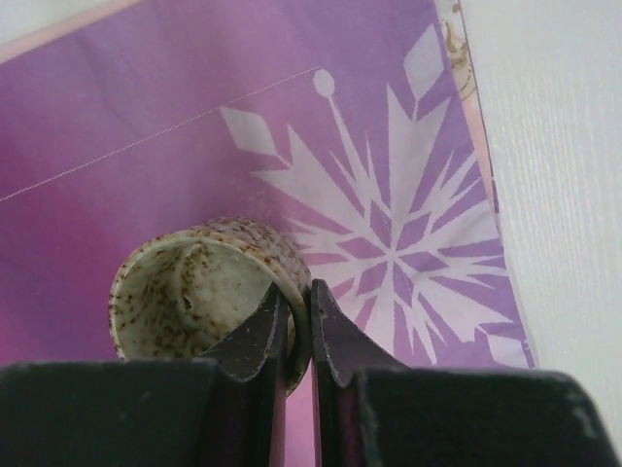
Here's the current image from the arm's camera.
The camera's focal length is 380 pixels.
camera to the surface at (494, 270) distance pls
(Unit: centimetres) Answer in JSON. Answer: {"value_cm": 18.2}
what is distance of the surface at (61, 281) to the camera
(Unit: centimetres) Answer in JSON. Answer: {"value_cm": 17.7}
Give the depth of the surface at (84, 81) relative to the camera. (Unit: centimetres) Answer in JSON. Answer: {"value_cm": 15.3}
Which lies at the greater depth: the surface at (588, 199) or the surface at (301, 298)? Answer in JSON. Answer: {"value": "surface at (588, 199)"}
Distance of the surface at (210, 180) from the lens in centimetres? Answer in JSON. Answer: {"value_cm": 16.6}
So how far away from us is the surface at (448, 161) in this picture in centimetres? Answer in JSON. Answer: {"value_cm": 16.7}
